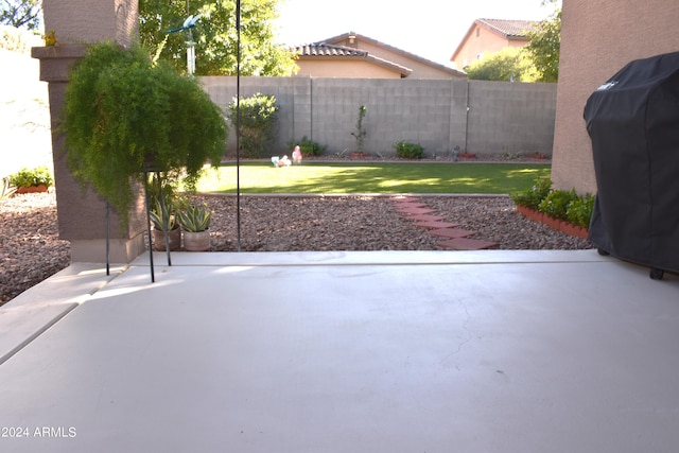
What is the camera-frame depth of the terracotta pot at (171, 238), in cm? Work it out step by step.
Opposite edges: (152, 239), (181, 239)
Actual size across the line of sight ~ 28.4 cm
Size in pixels = 181 - 152 = 29 px
Focal length ~ 580 px
Distance from the camera = focal length * actual size / size in pixels = 580 * 28.4 / 29 = 568.0 cm
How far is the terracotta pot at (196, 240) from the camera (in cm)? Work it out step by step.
Opposite edges: (183, 240), (211, 240)
Actual size across the line of sight ~ 27.4 cm
Size in pixels = 211 - 183 = 28 px
Distance from the camera = focal length * actual size / size in pixels = 580 * 27.4 / 28 = 567.6 cm
